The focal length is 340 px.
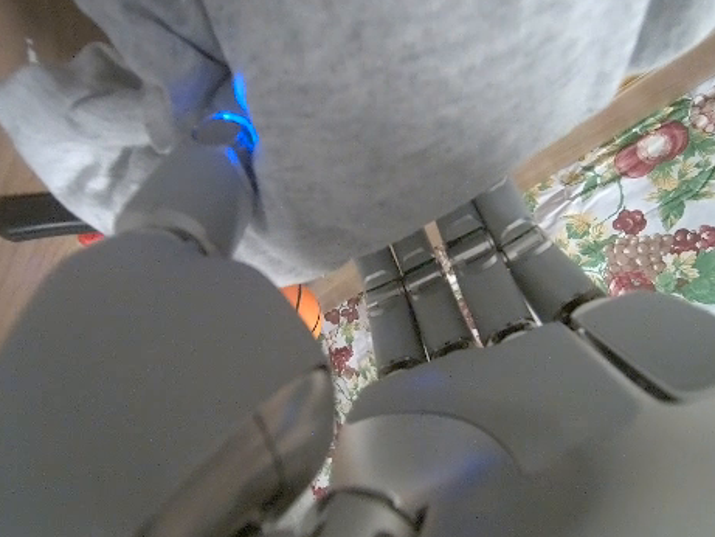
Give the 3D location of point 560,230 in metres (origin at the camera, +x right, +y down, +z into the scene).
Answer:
(0.368, -0.062, 0.589)

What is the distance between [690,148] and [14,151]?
2.446ft

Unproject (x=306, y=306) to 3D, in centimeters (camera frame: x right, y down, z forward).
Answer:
(-7.9, 5.8, 56.1)

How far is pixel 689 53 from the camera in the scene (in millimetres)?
379

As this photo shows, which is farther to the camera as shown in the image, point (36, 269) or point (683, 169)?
point (683, 169)

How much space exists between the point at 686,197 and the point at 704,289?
0.430 ft

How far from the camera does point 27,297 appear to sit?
34.8cm

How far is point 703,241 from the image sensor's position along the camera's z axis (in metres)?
0.47

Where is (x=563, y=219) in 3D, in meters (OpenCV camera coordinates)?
(0.371, -0.080, 0.587)

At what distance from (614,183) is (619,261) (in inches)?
4.70

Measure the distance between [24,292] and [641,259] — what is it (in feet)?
2.59

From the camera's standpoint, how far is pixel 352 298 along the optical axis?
91.2 cm

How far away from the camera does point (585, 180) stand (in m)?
0.57

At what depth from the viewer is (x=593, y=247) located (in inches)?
22.06

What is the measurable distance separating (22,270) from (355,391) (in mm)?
736

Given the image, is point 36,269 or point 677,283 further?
point 677,283

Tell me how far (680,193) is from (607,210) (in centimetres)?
9.6

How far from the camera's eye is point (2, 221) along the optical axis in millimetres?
233

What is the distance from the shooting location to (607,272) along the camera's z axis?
550 millimetres

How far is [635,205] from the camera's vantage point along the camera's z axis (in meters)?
0.53
